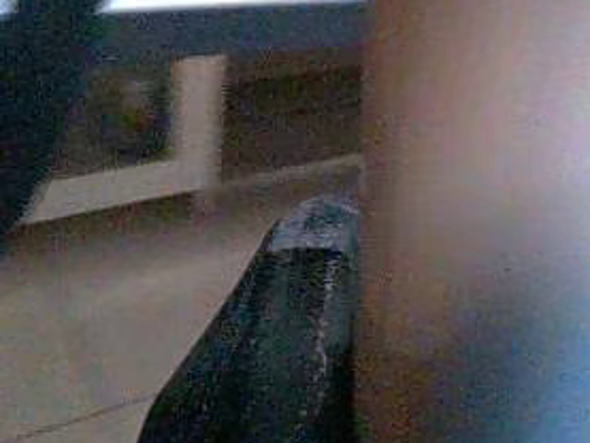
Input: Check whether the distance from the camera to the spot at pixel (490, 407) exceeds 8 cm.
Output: No.
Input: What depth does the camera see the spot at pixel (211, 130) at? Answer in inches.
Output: 43.9 in.
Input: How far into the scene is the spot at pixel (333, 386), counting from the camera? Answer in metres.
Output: Depth: 0.064 m.
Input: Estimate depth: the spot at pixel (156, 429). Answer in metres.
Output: I'd say 0.066 m.
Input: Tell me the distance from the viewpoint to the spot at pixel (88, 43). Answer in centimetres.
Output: The depth is 23.1 cm.
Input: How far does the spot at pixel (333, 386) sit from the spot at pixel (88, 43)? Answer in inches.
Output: ~7.3 in
